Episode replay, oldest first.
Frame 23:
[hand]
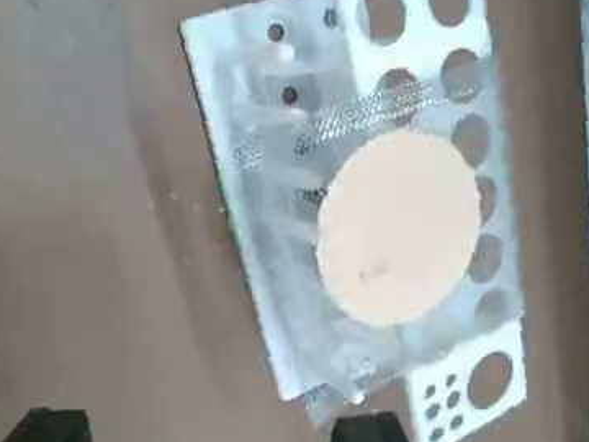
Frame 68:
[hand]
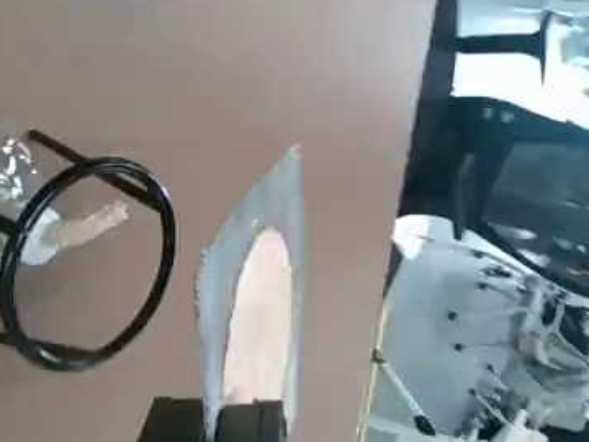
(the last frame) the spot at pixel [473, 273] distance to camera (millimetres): 4259
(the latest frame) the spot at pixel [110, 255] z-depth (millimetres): 405
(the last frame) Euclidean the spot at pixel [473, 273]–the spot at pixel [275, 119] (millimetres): 3943
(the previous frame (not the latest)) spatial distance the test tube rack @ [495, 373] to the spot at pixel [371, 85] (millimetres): 161
